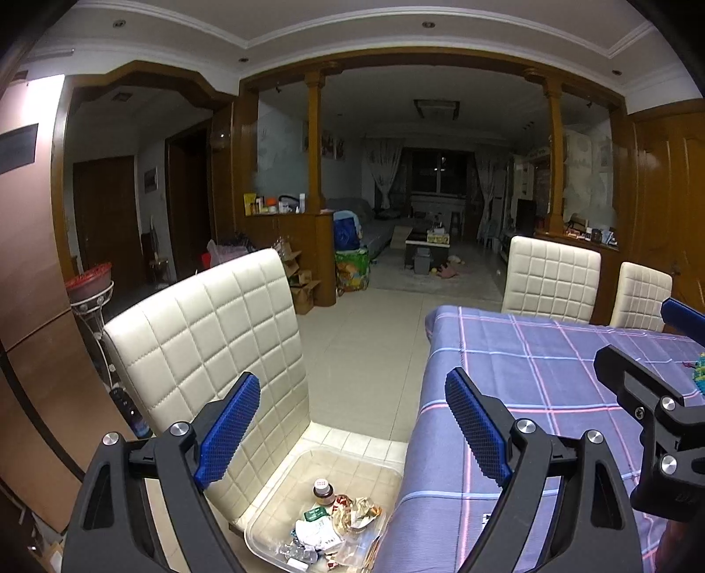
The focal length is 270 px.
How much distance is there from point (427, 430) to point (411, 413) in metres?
1.064

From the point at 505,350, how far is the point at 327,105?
14.009 feet

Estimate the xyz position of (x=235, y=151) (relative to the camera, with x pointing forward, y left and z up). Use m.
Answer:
(2.117, 1.111, 1.398)

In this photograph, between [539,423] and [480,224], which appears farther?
[480,224]

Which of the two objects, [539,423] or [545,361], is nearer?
[539,423]

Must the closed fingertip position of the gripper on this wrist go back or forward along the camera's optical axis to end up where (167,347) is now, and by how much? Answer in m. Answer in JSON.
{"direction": "forward", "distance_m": 0.180}

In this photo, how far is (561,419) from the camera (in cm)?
31.9

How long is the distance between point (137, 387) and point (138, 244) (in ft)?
13.221

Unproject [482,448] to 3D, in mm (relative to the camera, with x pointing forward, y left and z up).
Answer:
(76, -45, -52)

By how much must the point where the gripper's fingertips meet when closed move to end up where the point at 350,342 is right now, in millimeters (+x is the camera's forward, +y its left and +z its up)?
(1843, 13, -283)

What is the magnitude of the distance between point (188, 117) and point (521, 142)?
5332mm

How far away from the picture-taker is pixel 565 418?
1.047 ft

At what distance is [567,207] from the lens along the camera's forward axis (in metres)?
1.942

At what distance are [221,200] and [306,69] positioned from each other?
1499 millimetres

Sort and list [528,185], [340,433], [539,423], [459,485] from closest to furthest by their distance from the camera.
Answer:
[459,485], [539,423], [340,433], [528,185]

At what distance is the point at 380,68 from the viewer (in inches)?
83.71

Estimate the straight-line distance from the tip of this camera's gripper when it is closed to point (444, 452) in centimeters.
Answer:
27.8

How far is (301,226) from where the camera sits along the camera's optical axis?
228.8 cm

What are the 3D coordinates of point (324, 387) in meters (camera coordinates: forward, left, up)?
(1.526, 0.168, -0.515)

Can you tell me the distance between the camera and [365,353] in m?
1.844

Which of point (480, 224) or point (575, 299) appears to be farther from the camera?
point (480, 224)

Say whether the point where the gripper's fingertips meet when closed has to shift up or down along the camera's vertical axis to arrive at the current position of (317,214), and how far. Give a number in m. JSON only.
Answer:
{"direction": "up", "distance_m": 0.752}

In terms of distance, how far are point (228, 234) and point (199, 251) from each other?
3.673 ft

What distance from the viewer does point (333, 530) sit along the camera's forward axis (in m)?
0.387

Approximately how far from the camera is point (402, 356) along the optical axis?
5.928 ft

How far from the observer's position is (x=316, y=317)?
7.658 feet

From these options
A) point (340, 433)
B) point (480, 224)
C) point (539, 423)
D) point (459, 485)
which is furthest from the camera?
point (480, 224)
